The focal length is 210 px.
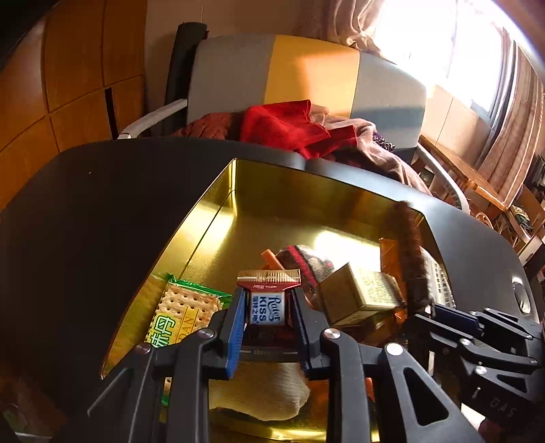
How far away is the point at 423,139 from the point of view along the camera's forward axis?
0.895 m

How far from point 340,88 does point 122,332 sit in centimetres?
98.5

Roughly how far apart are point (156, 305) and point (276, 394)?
11.5 centimetres

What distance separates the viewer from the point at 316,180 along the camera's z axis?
0.247 metres

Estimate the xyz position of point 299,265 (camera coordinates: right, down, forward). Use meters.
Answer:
(0.021, 0.019, 0.142)

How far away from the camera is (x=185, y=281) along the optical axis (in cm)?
17.3

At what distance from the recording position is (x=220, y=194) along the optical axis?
0.786ft

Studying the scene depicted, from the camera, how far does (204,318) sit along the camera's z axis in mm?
147

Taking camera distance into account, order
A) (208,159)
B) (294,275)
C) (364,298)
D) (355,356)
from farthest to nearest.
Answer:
(208,159) → (294,275) → (364,298) → (355,356)

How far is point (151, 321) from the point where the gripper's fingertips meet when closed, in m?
0.101

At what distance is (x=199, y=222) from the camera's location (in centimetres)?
20.2

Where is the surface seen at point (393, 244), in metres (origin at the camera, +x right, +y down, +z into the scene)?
(0.122, 0.007, 0.179)

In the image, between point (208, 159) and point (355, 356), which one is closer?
point (355, 356)

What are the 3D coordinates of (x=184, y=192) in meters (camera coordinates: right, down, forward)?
(-0.126, -0.067, 0.291)

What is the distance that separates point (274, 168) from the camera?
0.819 feet

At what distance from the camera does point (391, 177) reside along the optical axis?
0.486 meters

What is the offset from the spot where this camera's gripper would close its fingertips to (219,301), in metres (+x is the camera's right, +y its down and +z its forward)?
(-0.039, 0.017, 0.032)

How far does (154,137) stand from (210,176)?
273 mm

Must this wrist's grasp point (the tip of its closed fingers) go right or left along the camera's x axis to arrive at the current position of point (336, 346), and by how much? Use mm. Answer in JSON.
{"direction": "right", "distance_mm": 26}

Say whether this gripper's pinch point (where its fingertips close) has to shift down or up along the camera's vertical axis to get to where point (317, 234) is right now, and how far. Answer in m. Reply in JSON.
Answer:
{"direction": "up", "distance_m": 0.039}

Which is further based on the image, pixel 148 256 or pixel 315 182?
pixel 315 182

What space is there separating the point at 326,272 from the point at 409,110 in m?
1.006

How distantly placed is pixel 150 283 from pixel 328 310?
4.87 inches

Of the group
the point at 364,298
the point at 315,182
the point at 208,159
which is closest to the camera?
the point at 364,298

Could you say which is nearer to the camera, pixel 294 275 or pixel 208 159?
pixel 294 275

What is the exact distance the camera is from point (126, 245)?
0.707ft

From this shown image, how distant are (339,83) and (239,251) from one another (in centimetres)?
86.6
